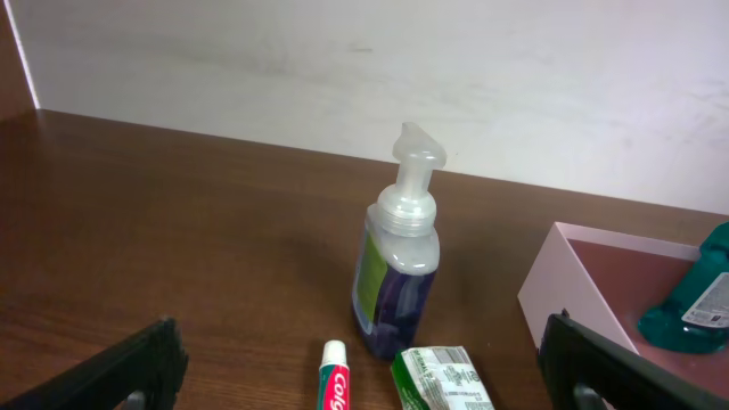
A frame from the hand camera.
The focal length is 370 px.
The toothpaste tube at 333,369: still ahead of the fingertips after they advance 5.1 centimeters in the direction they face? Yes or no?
Yes
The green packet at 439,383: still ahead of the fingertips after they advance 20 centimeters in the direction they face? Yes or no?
No
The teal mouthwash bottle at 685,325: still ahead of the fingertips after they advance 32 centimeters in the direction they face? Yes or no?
No
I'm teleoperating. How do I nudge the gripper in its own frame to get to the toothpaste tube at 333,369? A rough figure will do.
In gripper coordinates, the offset from the fingertips to the toothpaste tube at 333,369 is 2 centimeters to the left, 14 centimeters down and 10 centimeters forward.
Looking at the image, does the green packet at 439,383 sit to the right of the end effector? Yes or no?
Yes
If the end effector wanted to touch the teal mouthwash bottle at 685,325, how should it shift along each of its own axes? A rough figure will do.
Using the gripper's own axes, the move from the fingertips to the teal mouthwash bottle at 685,325 is 28 centimeters to the right, 16 centimeters down and 17 centimeters forward.
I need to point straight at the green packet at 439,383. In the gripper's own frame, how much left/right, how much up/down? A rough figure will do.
The sideways and vertical offset from the gripper's axis to the green packet at 439,383 is 5 centimeters to the right and 14 centimeters down.
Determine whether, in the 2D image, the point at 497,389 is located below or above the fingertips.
In the 2D image, the point at 497,389 is below the fingertips.
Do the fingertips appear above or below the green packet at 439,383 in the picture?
In the picture, the fingertips are above the green packet at 439,383.
